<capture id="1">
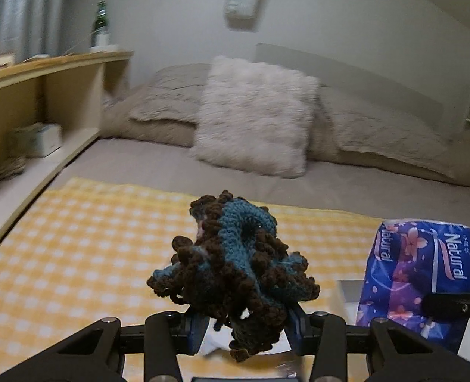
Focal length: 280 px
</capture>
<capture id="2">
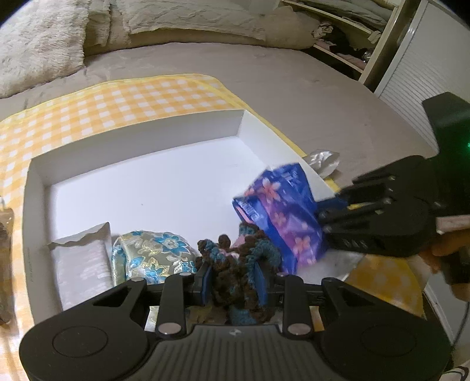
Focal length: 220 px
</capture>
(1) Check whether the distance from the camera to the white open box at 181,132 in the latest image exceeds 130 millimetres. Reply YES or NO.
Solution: YES
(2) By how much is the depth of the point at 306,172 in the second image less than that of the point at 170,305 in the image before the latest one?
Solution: 106 millimetres
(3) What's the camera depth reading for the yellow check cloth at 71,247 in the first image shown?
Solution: 438 millimetres
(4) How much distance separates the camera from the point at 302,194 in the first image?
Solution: 790 millimetres
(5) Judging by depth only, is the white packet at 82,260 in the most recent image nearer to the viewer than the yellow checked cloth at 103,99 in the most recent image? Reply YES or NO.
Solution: YES
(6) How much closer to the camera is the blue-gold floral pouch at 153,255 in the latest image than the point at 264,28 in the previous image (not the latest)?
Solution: 1002 millimetres
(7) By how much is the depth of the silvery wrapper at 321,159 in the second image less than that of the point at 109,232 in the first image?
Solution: 171 millimetres
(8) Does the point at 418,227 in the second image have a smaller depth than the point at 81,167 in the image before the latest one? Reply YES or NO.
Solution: YES
